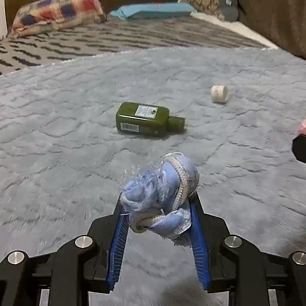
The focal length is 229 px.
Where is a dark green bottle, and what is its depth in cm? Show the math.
Location: (148, 120)
Edge pixels: (115, 115), (184, 126)
Size in the image = sqrt((184 - 115)^2 + (126 - 115)^2) = 70 px
True size: about 10.8 cm
Depth = focal length * true size / size in the image = 229 * 10.8 / 70 = 35.3 cm
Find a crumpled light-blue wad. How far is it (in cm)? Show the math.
Location: (161, 190)
Edge pixels: (120, 197), (188, 201)
Size in the image = sqrt((188 - 120)^2 + (201 - 197)^2) = 68 px
True size: about 3.0 cm
Depth = focal length * true size / size in the image = 229 * 3.0 / 68 = 10.1 cm
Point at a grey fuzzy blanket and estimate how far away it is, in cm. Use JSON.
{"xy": [11, 162], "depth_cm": 29.4}
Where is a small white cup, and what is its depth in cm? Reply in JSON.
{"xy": [219, 93], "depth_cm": 42.3}
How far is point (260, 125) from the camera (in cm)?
37.5
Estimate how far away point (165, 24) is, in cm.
122.5
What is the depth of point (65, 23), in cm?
123.9
